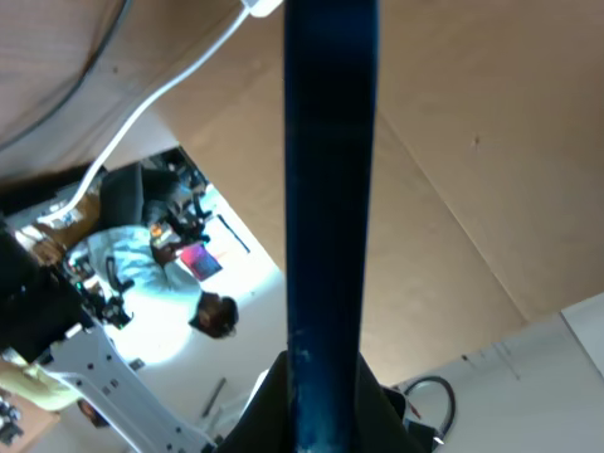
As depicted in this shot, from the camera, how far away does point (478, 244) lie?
0.87 metres

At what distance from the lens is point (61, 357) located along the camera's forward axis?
1.361 feet

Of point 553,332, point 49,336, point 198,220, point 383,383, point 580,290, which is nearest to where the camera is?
point 49,336

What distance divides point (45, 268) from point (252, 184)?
561mm

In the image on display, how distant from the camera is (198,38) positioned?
453mm

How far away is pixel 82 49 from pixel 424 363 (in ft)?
3.15

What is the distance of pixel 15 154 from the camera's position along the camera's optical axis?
0.40m

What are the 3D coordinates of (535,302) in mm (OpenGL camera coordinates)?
(513, -167, -867)

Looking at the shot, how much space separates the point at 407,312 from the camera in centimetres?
97.0

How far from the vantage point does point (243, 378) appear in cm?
486.8

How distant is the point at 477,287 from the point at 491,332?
0.12 metres

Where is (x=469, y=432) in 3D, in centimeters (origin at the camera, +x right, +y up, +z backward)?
(143.0, -175.0, -337.9)

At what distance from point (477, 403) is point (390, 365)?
9.720ft

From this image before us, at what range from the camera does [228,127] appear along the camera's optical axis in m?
0.94

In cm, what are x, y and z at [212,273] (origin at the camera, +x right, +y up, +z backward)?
(-70.1, -37.0, -324.9)

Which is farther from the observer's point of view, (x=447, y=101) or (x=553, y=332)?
(x=553, y=332)

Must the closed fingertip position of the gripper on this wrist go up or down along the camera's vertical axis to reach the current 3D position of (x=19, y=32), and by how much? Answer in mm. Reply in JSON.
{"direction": "up", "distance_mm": 151}

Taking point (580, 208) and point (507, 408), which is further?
point (507, 408)

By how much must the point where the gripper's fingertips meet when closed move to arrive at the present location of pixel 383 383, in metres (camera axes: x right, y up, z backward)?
(0.210, -0.377, -0.964)

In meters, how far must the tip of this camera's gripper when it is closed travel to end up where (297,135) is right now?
0.06

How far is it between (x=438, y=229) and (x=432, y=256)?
0.06 meters

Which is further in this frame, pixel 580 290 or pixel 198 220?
pixel 198 220

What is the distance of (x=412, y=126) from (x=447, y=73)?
11.9 cm

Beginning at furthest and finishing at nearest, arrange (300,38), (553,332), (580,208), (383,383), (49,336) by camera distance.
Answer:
(553,332), (383,383), (580,208), (49,336), (300,38)

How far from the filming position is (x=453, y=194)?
0.85 meters

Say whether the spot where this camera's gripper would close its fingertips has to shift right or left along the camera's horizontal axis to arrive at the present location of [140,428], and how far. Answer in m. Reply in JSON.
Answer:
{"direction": "left", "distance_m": 0.171}

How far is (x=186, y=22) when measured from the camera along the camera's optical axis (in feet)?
1.31
